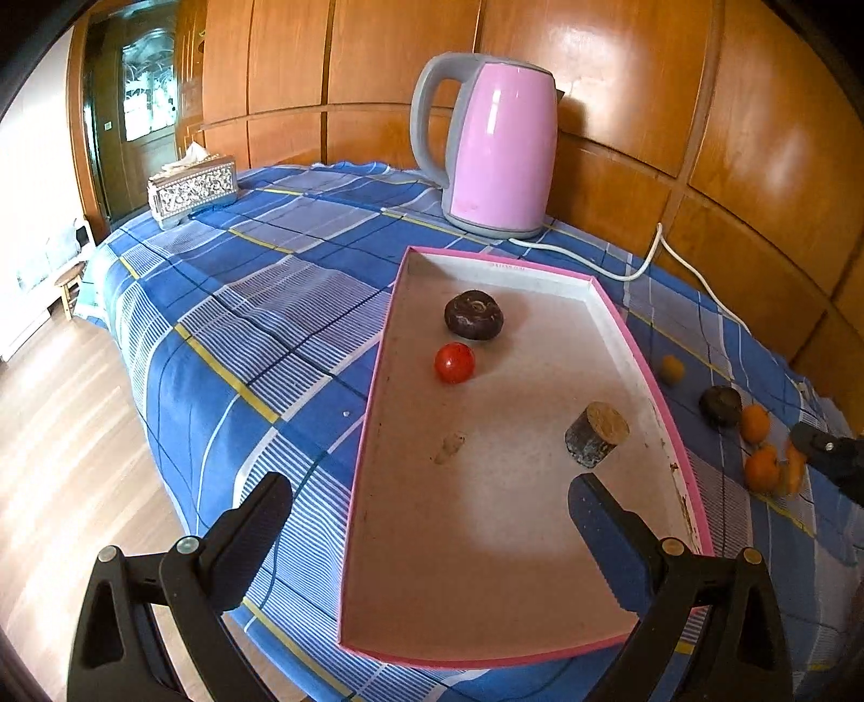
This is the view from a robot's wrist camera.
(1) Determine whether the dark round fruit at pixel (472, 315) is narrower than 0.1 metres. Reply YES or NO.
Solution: YES
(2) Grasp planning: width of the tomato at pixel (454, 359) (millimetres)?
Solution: About 25 millimetres across.
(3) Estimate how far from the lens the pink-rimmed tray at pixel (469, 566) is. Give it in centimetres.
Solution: 14 centimetres.
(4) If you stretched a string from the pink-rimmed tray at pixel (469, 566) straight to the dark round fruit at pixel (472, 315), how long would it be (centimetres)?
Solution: It comes to 16 centimetres.
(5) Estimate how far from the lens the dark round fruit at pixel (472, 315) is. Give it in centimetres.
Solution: The camera is 23 centimetres from the dark round fruit at pixel (472, 315).
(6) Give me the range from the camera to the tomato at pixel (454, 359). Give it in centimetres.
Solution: I'd estimate 20 centimetres.
